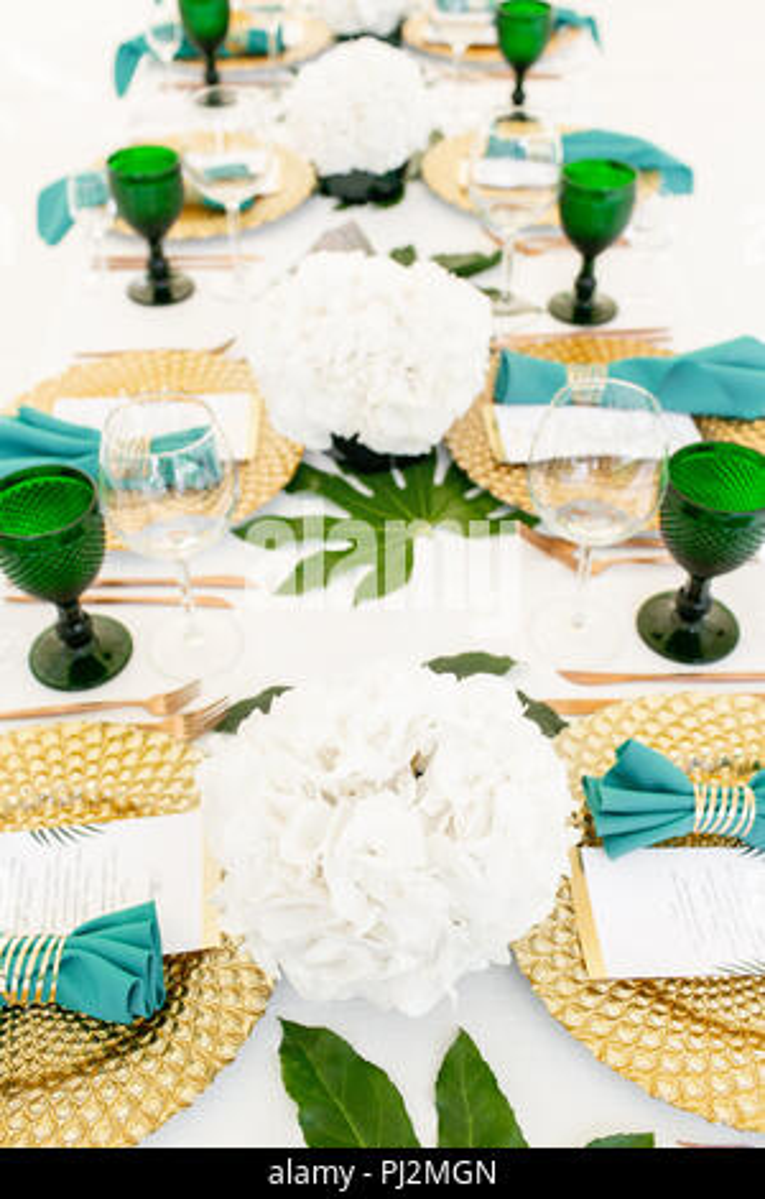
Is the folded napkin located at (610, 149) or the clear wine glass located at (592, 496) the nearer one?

clear wine glass

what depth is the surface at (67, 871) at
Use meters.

1.119

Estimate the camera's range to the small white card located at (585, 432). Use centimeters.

129.4

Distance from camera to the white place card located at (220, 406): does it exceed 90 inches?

No

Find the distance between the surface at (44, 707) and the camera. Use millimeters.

1229

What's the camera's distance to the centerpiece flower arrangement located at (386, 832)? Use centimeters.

98.4

